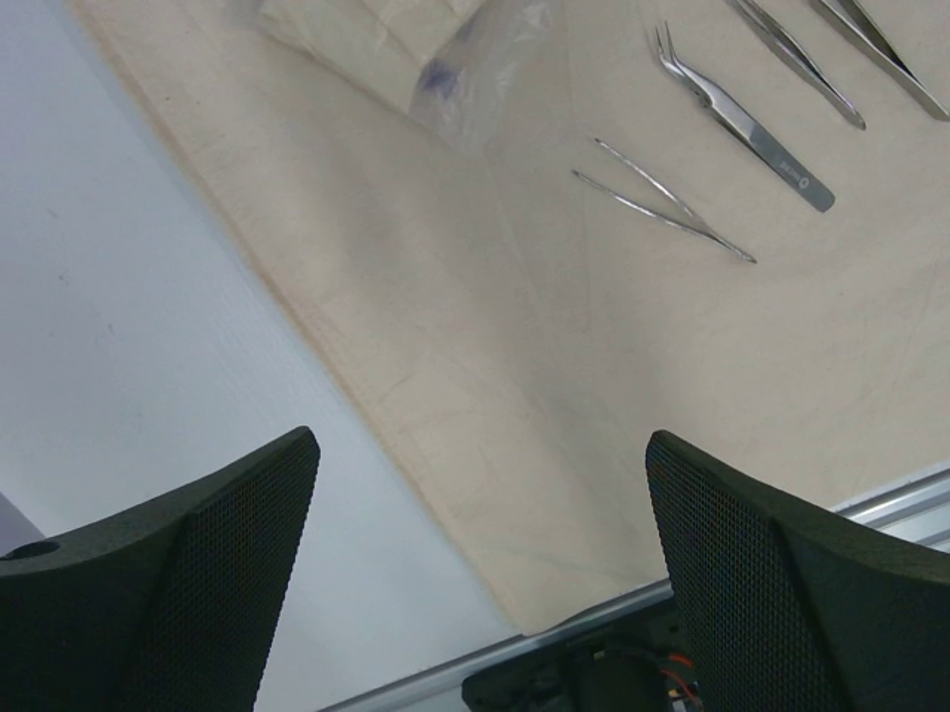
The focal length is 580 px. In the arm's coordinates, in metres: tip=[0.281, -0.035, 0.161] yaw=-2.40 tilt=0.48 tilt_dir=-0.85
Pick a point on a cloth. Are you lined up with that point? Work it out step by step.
Cloth: pixel (512, 325)
Where the gripper would land: (479, 290)
Gap right in the picture ~ 0.017 m
Gap up in the picture ~ -0.018 m
Picture right, in the arm's axes = (cos(yaw), sin(yaw)) = (cos(-2.40), sin(-2.40)) = (-0.737, -0.675)
Picture up, in the arm's axes = (-sin(yaw), cos(yaw)) = (0.675, -0.737)
Move = gap right * picture right + gap up * picture up = 0.017 * (-0.737, -0.675) + (-0.018) * (0.675, -0.737) = (-0.025, 0.002) m
New position = tip + move = (0.281, -0.035) + (-0.025, 0.002) = (0.256, -0.033) m
Length of the move = sqrt((-0.025)**2 + 0.002**2) = 0.025 m
Lined up (within 0.02 m)? 0.025 >= 0.02, so no
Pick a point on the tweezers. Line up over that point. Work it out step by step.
Tweezers: pixel (701, 230)
Where the gripper would land: (479, 290)
Gap right in the picture ~ 0.107 m
Gap up in the picture ~ 0.029 m
Picture right, in the arm's axes = (cos(yaw), sin(yaw)) = (cos(-2.40), sin(-2.40)) = (-0.737, -0.675)
Picture up, in the arm's axes = (-sin(yaw), cos(yaw)) = (0.675, -0.737)
Move = gap right * picture right + gap up * picture up = 0.107 * (-0.737, -0.675) + 0.029 * (0.675, -0.737) = (-0.059, -0.094) m
New position = tip + move = (0.281, -0.035) + (-0.059, -0.094) = (0.222, -0.129) m
Length of the move = sqrt((-0.059)**2 + (-0.094)**2) = 0.111 m
Lined up before moving (within 0.02 m)? 0.111 >= 0.02, so no
